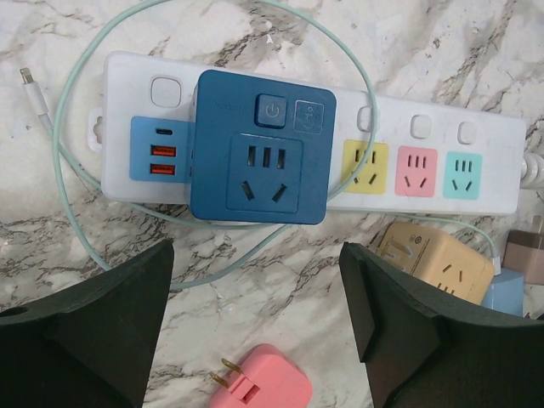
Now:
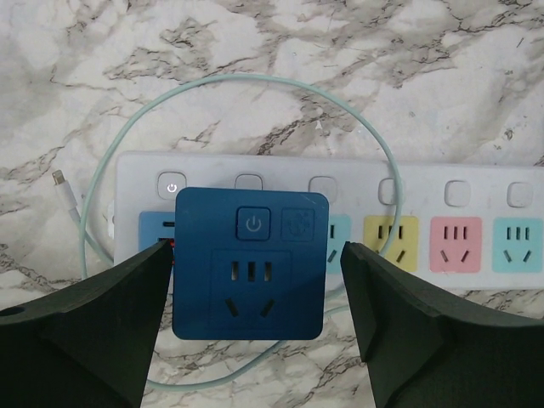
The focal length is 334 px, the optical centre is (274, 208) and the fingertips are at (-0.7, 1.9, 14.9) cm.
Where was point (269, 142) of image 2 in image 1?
[222, 58]
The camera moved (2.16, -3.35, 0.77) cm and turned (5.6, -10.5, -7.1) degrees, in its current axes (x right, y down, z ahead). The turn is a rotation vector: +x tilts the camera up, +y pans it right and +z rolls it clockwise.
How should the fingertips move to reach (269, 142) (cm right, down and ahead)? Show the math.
In image 1: (222, 58)
Lens distortion: small
Corrected for the turn = (222, 58) rotated by (-5.6, 10.5, 7.1) degrees = (300, 95)
Parallax in y = 95 - 142 = -47 px
Pixels from centre = 95 - 208 = -113 px
Depth = (focal length * move down - pixels from centre * move ahead) / parallax = (334 * (-3.35) - (-113) * 0.77) / (-47) = (-1118.9 - (-87.01)) / (-47) = -1031.89 / (-47) = 22.0 cm
Right of the camera = (x - centre x) * depth / focal length = (269 - 274) * 22.0 / 334 = -0.3 cm
Down from the camera = (y - centre y) * depth / focal length = (142 - 208) * 22.0 / 334 = -4.3 cm
Offset = (right, down, depth) - fingertips = (-0.3, -4.3, 22.0) - (-0.7, 1.9, 14.9) = (0.4, -6.2, 7.1) cm
Between the fingers? no
